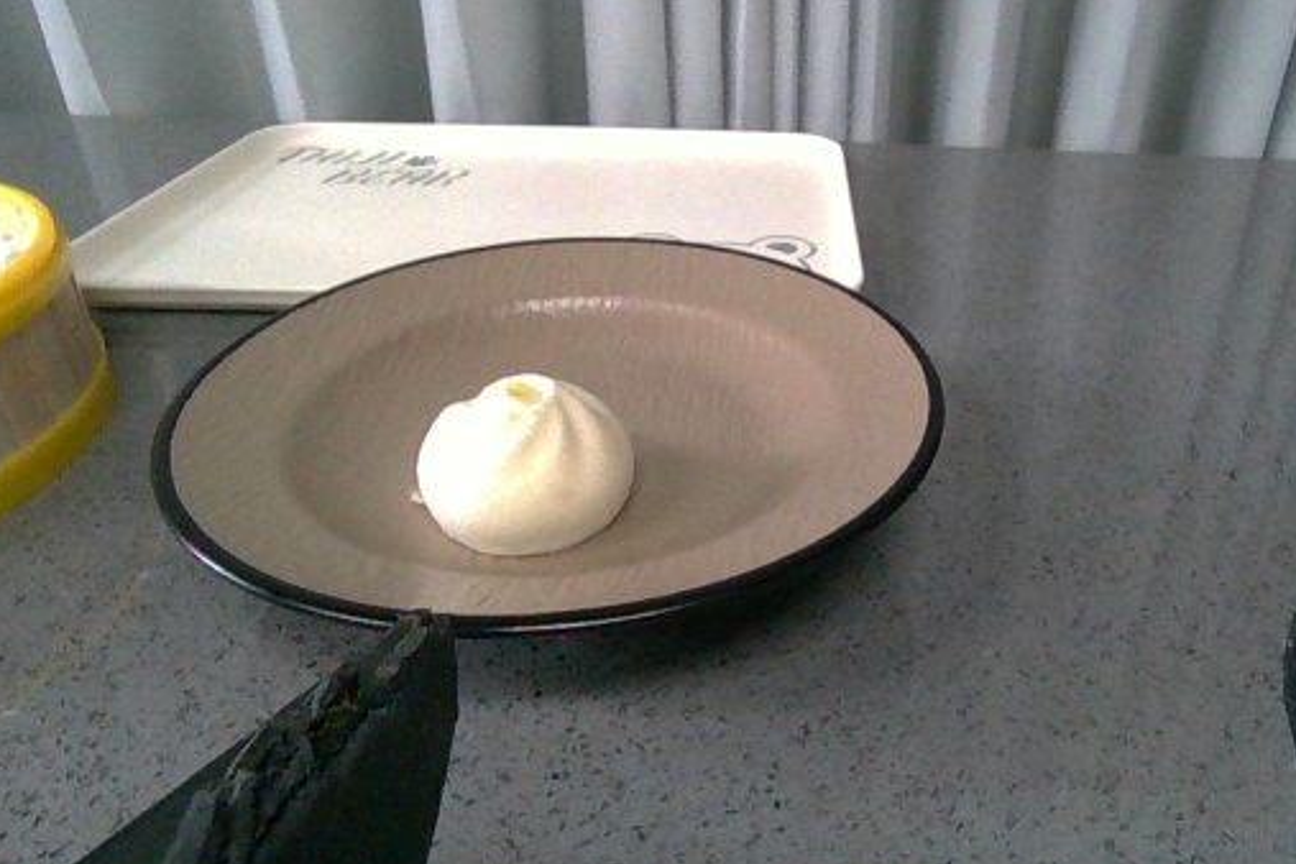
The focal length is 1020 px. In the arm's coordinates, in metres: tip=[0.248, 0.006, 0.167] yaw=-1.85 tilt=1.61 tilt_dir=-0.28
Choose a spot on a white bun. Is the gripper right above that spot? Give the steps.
White bun: pixel (525, 466)
Going straight down, the gripper lands: below the picture
Offset right in the picture ≈ -0.072 m
Offset up in the picture ≈ 0.146 m
Picture right, in the arm's axes = (cos(yaw), sin(yaw)) = (cos(-1.85), sin(-1.85)) = (-0.276, -0.961)
Picture up, in the arm's axes = (-sin(yaw), cos(yaw)) = (0.961, -0.276)
Move = offset right × picture right + offset up × picture up = -0.072 × (-0.276, -0.961) + 0.146 × (0.961, -0.276) = (0.160, 0.029) m
New position = tip + move = (0.248, 0.006) + (0.160, 0.029) = (0.408, 0.035) m
Length of the move = √(0.160² + 0.029²) = 0.163 m
Lined up (within 0.02 m)? 0.163 ≥ 0.02, so no
